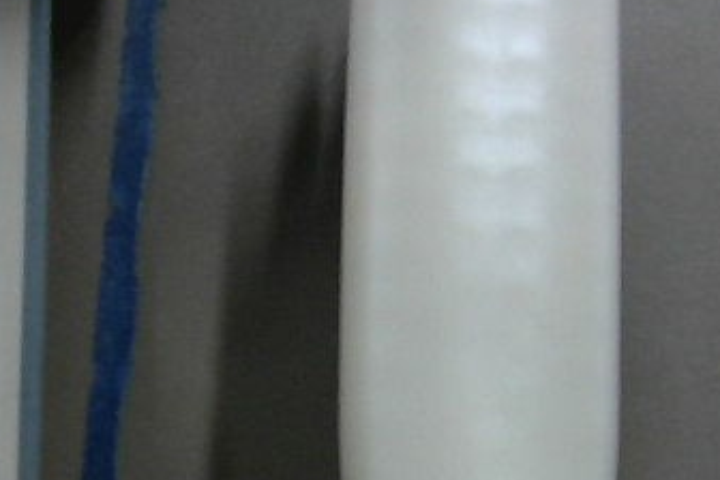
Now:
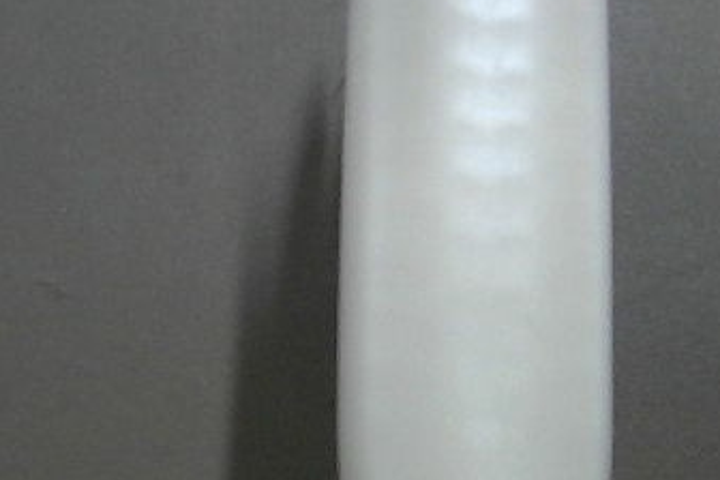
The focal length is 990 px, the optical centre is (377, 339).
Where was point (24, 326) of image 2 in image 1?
hidden
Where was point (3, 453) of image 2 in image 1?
hidden
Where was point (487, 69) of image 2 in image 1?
moved
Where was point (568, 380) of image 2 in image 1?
moved
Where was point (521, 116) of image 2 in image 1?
moved
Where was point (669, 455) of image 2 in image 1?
out of view
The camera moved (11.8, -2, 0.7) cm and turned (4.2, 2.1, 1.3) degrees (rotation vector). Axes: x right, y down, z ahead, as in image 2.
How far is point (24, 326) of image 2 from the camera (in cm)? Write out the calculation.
Match in image 1: hidden, so can't triangulate
Depth by eye ≈ 23.8 cm
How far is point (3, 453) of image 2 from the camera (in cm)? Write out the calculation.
Match in image 1: hidden, so can't triangulate
Depth by eye ≈ 23.5 cm
